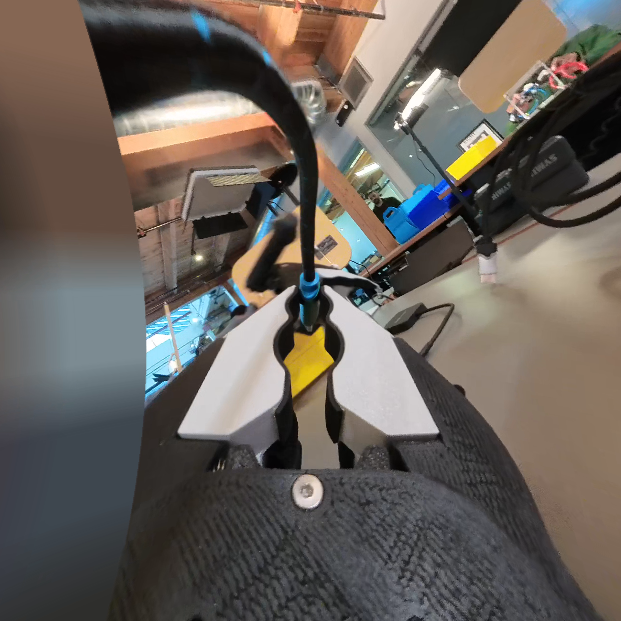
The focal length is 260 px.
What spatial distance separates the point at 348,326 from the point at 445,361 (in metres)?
0.18

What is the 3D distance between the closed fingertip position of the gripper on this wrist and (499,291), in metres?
0.25

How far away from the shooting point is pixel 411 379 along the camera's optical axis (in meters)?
0.08

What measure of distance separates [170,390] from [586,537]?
14.2 cm

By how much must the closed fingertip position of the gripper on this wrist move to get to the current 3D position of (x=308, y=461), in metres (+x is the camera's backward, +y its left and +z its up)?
(-0.101, 0.002, -0.161)

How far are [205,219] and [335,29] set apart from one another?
13.258 feet

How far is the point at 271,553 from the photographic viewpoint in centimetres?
4.3

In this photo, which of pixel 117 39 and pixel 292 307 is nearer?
pixel 117 39

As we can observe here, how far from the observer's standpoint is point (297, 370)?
49.9 cm

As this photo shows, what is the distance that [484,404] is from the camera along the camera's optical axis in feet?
0.54

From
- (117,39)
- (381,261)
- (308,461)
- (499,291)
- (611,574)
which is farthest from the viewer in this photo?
(381,261)

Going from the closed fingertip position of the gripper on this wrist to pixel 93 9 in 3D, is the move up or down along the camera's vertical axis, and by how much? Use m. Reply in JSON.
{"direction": "up", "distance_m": 0.028}

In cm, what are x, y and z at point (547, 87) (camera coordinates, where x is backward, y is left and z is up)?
(-121.0, -110.2, 103.6)

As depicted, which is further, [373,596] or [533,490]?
[533,490]

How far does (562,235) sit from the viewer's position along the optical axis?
30.1 centimetres

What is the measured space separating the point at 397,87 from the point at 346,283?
14.003 feet

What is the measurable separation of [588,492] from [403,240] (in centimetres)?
242.7

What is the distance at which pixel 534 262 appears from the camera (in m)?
0.29

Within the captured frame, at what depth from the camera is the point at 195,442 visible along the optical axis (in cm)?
6.3

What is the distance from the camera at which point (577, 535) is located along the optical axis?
88 millimetres

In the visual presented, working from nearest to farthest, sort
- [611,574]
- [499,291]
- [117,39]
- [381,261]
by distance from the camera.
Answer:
[117,39] → [611,574] → [499,291] → [381,261]

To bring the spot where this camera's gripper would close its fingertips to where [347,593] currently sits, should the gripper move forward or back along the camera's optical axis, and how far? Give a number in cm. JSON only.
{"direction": "back", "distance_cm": 11.5}

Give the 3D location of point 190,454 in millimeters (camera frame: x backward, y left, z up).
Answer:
(-60, 28, -33)

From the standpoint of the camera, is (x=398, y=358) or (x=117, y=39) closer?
(x=117, y=39)

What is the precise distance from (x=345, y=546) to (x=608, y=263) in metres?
0.28

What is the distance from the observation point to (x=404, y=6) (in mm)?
2858

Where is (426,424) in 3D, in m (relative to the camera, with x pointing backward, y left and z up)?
(-0.066, -0.029, -0.029)
